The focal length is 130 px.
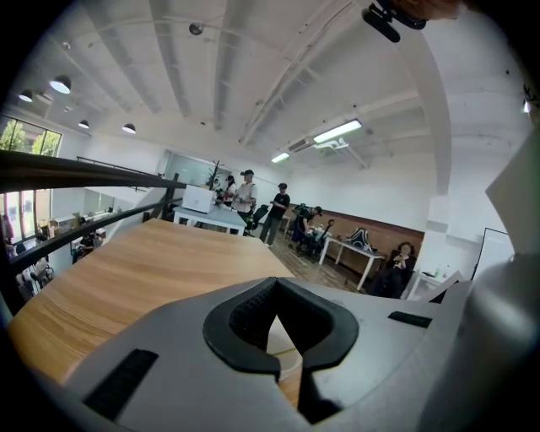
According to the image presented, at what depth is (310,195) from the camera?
4.722 metres

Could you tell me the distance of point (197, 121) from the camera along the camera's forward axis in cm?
413.1

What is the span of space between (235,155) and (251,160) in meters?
0.735

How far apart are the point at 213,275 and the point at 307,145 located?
3418 mm

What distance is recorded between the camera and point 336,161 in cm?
382.3

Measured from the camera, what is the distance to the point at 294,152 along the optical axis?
11.615 ft

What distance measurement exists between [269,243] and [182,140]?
529.8 centimetres

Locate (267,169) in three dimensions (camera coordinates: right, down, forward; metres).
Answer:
(-0.213, -2.115, 5.662)

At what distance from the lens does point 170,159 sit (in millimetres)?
4437

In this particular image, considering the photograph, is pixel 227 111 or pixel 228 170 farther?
pixel 228 170

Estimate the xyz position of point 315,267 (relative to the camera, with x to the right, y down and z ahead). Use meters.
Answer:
(0.958, 1.174, 2.672)

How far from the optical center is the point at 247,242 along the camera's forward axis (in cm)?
89.7

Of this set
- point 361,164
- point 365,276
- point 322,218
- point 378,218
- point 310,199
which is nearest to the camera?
point 365,276

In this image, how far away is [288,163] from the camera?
230.81 inches

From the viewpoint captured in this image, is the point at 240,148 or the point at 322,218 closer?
the point at 322,218

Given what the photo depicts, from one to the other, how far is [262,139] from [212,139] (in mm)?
2181

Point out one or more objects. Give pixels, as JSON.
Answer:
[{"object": "cup", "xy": [283, 342]}]

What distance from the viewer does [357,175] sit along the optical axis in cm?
312.1
